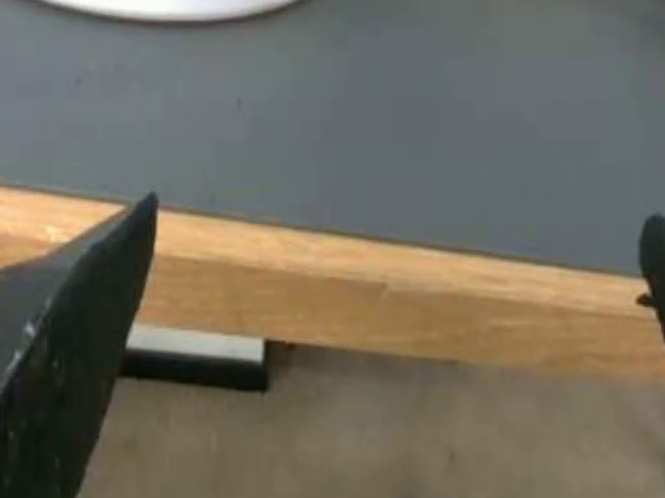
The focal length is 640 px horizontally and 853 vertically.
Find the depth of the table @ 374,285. 19.8 centimeters.
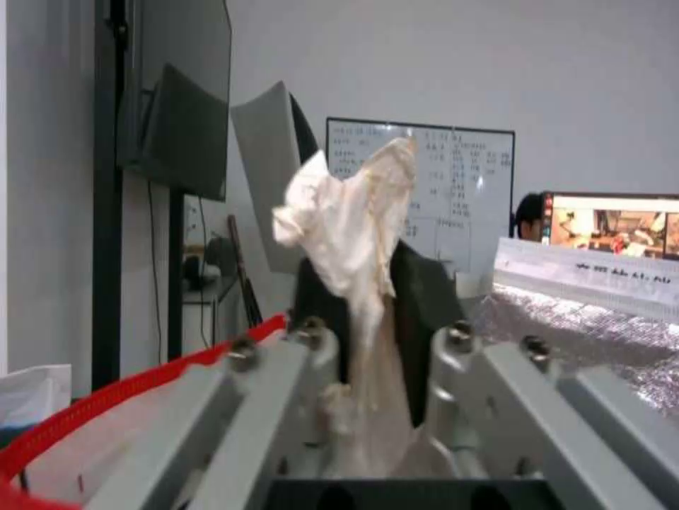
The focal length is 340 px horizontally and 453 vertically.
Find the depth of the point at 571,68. 285.9 centimeters.
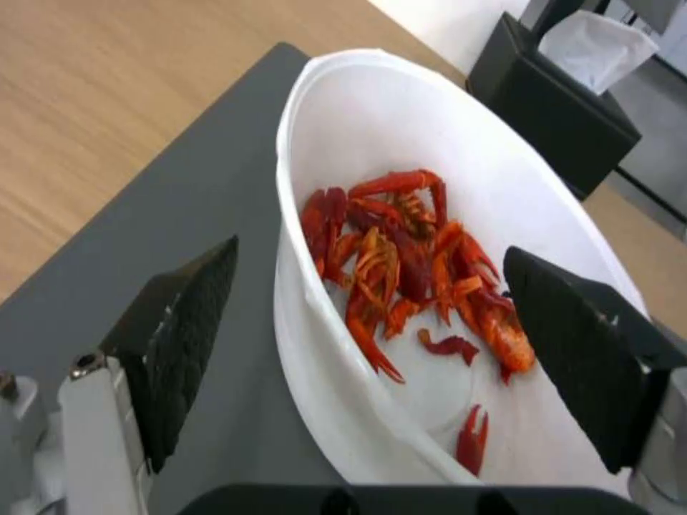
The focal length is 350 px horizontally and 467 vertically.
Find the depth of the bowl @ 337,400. 14.4 centimeters.
